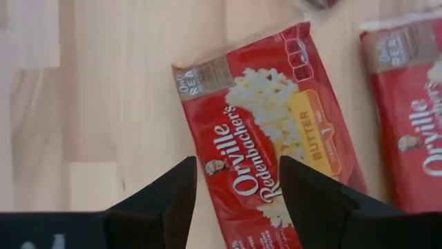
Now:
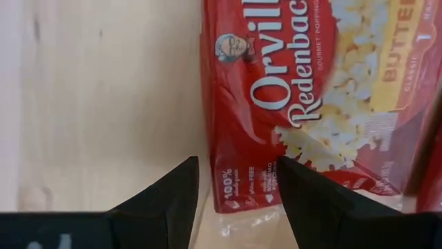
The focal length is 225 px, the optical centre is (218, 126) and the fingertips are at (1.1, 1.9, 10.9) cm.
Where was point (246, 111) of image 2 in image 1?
[234, 200]
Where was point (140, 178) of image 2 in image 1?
out of view
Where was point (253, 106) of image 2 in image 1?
[237, 195]
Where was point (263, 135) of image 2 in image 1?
[251, 213]
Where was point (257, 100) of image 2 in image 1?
[239, 191]
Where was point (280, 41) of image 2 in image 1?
[241, 155]
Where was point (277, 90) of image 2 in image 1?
[249, 183]
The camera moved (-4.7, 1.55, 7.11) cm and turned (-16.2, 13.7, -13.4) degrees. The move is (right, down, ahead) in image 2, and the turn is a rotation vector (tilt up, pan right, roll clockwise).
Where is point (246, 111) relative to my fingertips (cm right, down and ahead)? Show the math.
In image 1: (234, 200)
Lens distortion: small
With the camera's turn undone = (234, 200) rotated by (16.2, -13.7, 13.4) degrees = (171, 130)
Disparity in x = 171 - 246 = -75 px
Pixels from centre = 171 - 218 = -47 px
Depth = (focal length · move right - pixels from centre · move ahead) / disparity = (225 · (-4.7) - (-47) · 7.11) / (-75) = (-1057.5 - (-334.17)) / (-75) = -723.33 / (-75) = 9.6 cm
Right of the camera = (x - centre x) · depth / focal length = (246 - 218) · 9.6 / 225 = 1.2 cm
Down from the camera = (y - centre y) · depth / focal length = (111 - 126) · 9.6 / 225 = -0.6 cm
From the fingertips = (right, down, depth) - fingertips = (1.2, -0.6, 9.6) - (1.1, 1.9, 10.9) = (0.1, -2.5, -1.3) cm
If I closed now, would that point be between the fingertips? no
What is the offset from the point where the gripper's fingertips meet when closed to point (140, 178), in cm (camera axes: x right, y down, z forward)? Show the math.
In image 1: out of view, so can't triangulate
Depth by eye ≈ 11.5 cm
Right of the camera = (x - centre x) · depth / focal length = (140 - 218) · 11.5 / 225 = -4.0 cm
Down from the camera = (y - centre y) · depth / focal length = (178 - 126) · 11.5 / 225 = 2.7 cm
From the fingertips = (right, down, depth) - fingertips = (-4.0, 2.7, 11.5) - (1.1, 1.9, 10.9) = (-5.1, 0.8, 0.6) cm
If I closed now, would that point be between the fingertips? no
